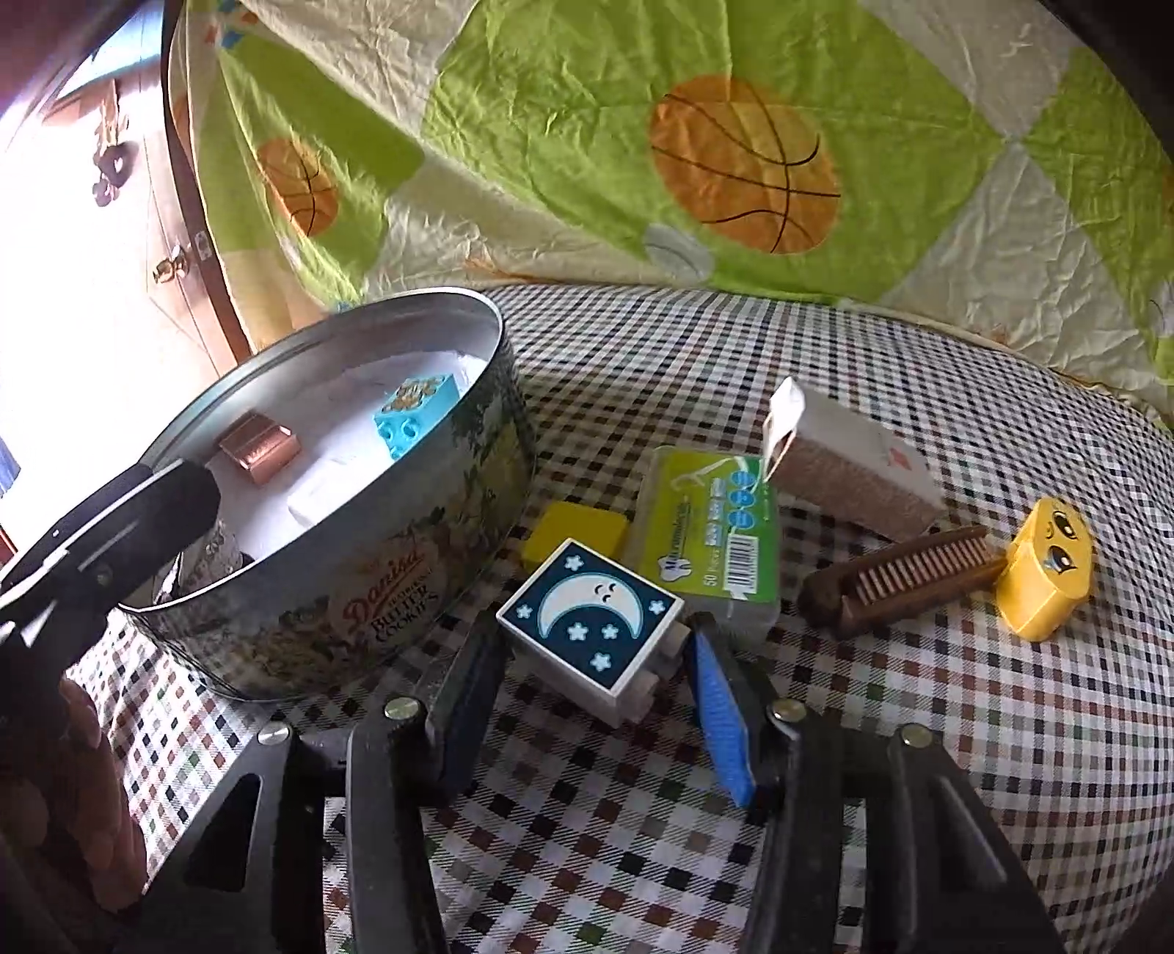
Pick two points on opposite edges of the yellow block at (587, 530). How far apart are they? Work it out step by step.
Physical size ≈ 3.5 cm
Endpoints: (526, 540), (628, 524)
Size in the image = √((628 - 526)² + (540 - 524)²) = 103 px
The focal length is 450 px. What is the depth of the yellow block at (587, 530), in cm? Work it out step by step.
Distance = focal length × physical size / size in the image = 450 × 3.5 / 103 = 15.3 cm
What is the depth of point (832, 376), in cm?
25.7
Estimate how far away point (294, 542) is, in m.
0.103
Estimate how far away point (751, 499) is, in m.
0.154
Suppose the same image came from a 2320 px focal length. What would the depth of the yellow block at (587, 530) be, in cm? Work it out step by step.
Distance = focal length × physical size / size in the image = 2320 × 3.5 / 103 = 78.8 cm
